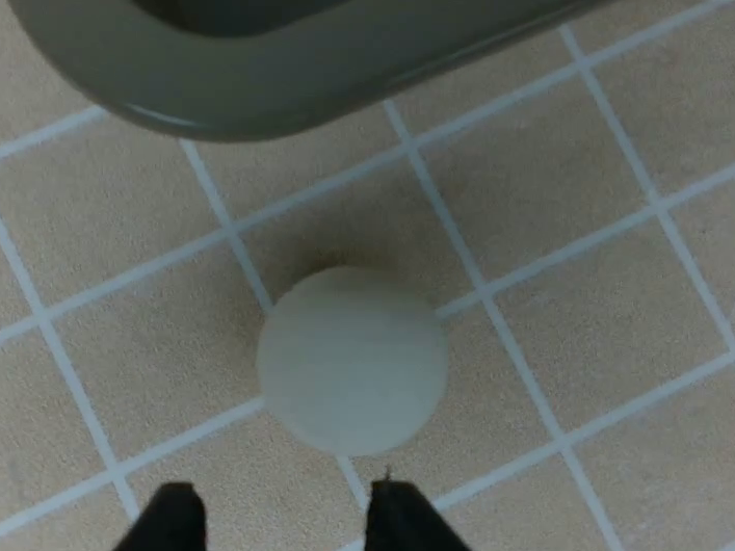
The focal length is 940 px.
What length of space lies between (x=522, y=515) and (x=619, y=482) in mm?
24

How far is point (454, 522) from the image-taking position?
0.710ft

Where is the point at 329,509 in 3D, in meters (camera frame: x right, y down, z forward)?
(-0.009, 0.053, 0.212)

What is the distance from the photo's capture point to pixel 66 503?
0.201 meters

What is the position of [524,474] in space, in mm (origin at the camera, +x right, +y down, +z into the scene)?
(36, 46, 221)

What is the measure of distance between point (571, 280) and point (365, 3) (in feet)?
0.376

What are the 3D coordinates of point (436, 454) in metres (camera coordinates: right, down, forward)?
(0.016, 0.042, 0.218)

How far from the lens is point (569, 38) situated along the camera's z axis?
24.3 cm

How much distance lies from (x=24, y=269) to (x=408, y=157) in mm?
94

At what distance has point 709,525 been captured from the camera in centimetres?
22.6

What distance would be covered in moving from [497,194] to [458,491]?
0.071 m

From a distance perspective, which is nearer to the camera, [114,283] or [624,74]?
[114,283]

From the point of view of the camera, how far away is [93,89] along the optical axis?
0.419 ft

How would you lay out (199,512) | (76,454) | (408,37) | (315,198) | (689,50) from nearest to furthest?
1. (199,512)
2. (408,37)
3. (76,454)
4. (315,198)
5. (689,50)

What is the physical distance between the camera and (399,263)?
0.225 meters

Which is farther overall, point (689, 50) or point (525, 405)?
point (689, 50)

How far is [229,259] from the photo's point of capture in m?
0.218

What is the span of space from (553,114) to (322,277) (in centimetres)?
8.1

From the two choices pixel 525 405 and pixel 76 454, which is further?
pixel 525 405

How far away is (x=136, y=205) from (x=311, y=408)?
68 millimetres

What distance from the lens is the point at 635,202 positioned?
23.8 centimetres

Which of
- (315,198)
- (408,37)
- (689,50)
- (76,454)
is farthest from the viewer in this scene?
(689,50)

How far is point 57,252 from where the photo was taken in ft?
0.691
